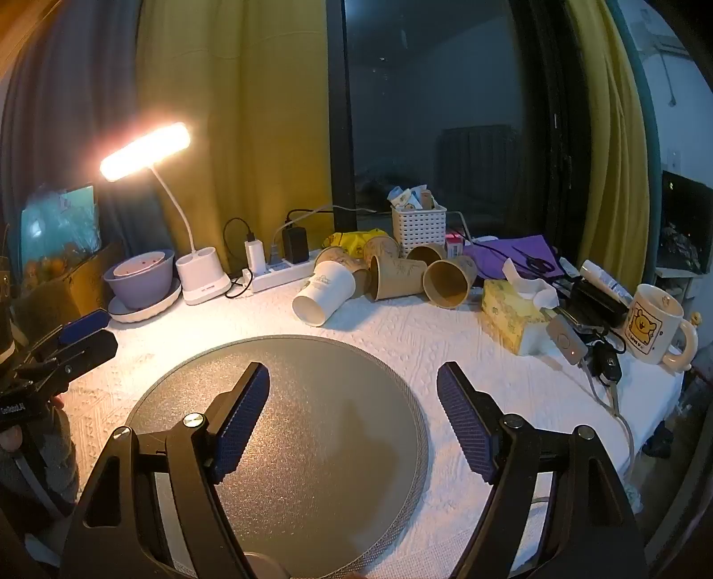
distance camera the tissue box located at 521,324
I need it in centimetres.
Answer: 28.7
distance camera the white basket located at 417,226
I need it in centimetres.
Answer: 55.1
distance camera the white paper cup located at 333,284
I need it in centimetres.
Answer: 40.3
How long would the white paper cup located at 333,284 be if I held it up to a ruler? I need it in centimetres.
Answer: 10.6
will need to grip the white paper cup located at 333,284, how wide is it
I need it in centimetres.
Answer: 5.7
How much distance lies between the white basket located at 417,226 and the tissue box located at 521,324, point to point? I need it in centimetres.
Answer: 32.5
